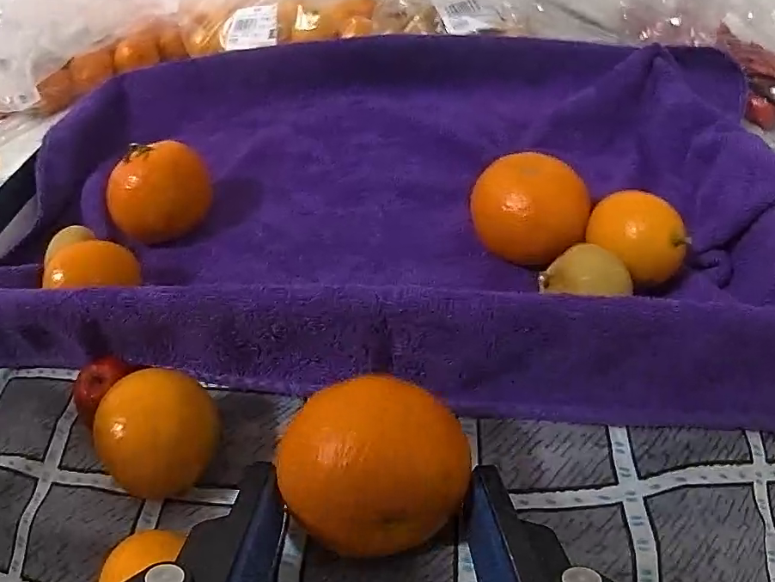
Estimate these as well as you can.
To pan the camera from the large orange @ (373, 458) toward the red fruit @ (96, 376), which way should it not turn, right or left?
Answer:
Right
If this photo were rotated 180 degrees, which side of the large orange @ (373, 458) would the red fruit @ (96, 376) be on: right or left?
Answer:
Right
